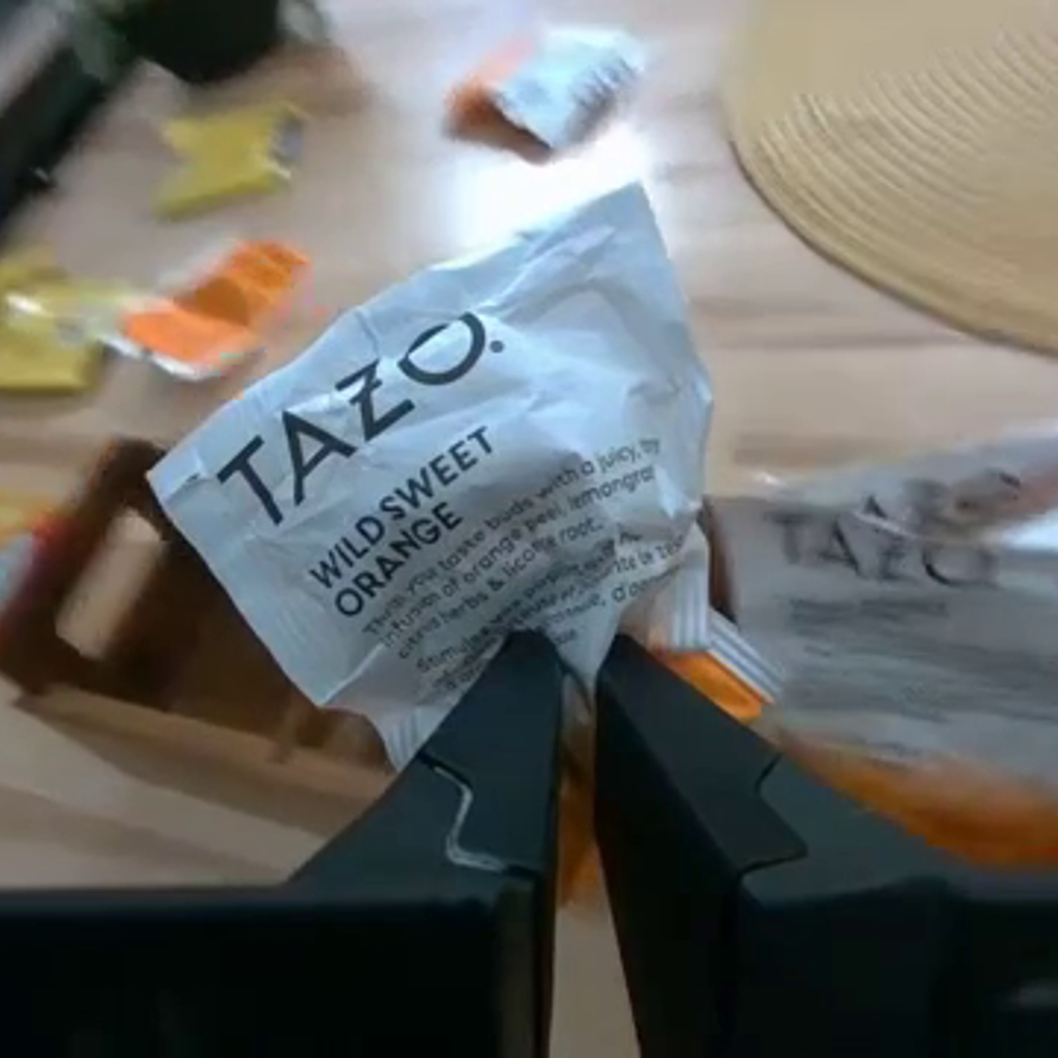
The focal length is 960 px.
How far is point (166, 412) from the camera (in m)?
0.362
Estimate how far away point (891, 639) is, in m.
0.160
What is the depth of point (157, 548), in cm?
27.4
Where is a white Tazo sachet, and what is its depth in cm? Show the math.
Location: (433, 495)
Edge pixels: (233, 595), (706, 385)
Span in the image = √((706 - 233)² + (595 - 385)²) = 518 px
True span ≈ 5.9 cm
Distance = focal length × true span / span in the image = 960 × 5.9 / 518 = 10.9 cm
